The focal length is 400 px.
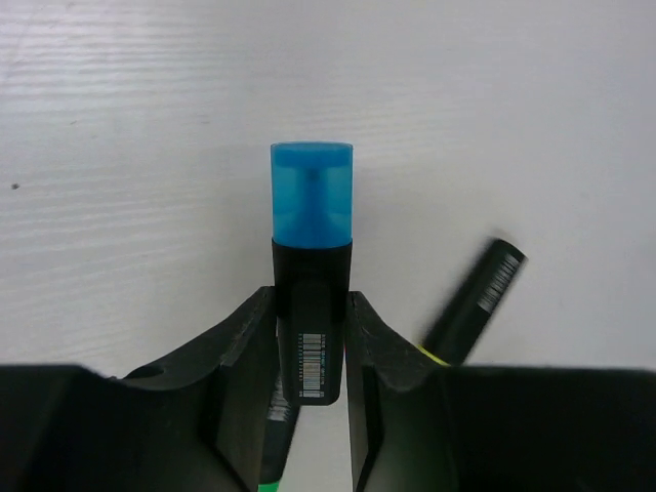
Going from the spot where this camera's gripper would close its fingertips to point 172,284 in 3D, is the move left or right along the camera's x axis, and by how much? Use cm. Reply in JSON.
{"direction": "left", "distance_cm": 6.2}

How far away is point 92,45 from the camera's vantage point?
0.483 ft

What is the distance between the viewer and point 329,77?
17.4cm

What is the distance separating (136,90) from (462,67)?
0.15m

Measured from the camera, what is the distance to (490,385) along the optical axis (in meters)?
0.03

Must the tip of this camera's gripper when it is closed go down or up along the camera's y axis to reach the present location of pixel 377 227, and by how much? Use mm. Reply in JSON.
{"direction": "up", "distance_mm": 29}

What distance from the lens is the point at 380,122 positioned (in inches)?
7.29

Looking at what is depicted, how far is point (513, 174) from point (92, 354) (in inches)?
8.79

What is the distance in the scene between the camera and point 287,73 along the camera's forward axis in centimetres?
16.9

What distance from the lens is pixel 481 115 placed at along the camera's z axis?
199 millimetres

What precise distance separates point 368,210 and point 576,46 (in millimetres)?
139

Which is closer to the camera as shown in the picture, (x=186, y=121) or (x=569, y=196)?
(x=186, y=121)

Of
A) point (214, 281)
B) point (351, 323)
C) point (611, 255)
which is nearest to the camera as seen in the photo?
point (351, 323)

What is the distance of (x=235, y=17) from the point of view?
158mm

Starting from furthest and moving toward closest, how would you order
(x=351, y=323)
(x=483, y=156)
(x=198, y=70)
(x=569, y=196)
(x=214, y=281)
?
(x=569, y=196) > (x=483, y=156) > (x=214, y=281) > (x=198, y=70) > (x=351, y=323)

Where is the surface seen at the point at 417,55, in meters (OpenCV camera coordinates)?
(0.043, -0.090, 0.182)

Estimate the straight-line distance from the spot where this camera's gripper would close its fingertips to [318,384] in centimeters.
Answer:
3.3

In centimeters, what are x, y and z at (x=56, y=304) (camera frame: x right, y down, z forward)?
(-11.2, 2.2, 16.6)

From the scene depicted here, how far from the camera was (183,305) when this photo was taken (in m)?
0.18

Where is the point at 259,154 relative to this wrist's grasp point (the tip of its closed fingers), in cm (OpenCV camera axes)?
(-2.2, -5.9, 2.4)

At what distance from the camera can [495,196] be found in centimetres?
21.3

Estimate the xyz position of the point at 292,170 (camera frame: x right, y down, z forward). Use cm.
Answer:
(-0.9, -2.4, 12.0)

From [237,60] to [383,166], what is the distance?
79mm

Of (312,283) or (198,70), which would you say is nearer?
(312,283)

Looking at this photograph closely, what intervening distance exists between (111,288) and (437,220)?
0.16 m

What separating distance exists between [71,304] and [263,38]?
0.14 m

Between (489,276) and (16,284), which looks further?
(489,276)
